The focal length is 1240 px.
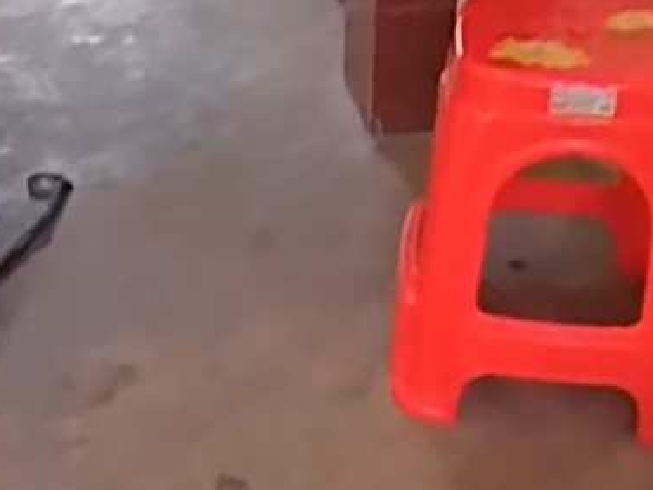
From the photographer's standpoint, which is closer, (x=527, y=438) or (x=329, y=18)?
(x=527, y=438)

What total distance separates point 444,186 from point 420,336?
8.07 inches

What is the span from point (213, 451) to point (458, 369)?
0.33 m

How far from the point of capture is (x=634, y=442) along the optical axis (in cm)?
159.4

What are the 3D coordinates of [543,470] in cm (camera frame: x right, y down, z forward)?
(26.8, 27.9, 158.3)

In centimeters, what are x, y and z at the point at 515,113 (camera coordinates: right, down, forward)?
(22.5, -15.8, 150.1)

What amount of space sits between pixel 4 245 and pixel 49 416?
0.48 meters

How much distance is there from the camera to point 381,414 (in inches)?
65.69

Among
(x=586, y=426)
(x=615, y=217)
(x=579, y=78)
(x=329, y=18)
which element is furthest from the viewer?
(x=329, y=18)

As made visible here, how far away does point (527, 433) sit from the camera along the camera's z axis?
1.63 m

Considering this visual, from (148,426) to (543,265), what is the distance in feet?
2.29

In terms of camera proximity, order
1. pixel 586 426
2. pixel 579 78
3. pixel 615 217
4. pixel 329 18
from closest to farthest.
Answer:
1. pixel 579 78
2. pixel 586 426
3. pixel 615 217
4. pixel 329 18

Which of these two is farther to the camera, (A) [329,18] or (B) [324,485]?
(A) [329,18]

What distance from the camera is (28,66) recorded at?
257.5 cm

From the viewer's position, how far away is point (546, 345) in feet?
5.21

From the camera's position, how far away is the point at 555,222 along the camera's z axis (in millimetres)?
1922

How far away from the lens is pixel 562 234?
193.5 centimetres

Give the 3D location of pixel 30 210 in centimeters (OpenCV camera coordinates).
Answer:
(-49.8, -5.8, 205.7)

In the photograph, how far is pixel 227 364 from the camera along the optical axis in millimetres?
1731

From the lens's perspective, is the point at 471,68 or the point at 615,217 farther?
the point at 615,217

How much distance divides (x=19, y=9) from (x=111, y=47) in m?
0.36

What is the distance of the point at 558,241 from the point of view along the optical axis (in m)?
1.94

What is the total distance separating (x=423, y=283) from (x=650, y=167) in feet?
1.02
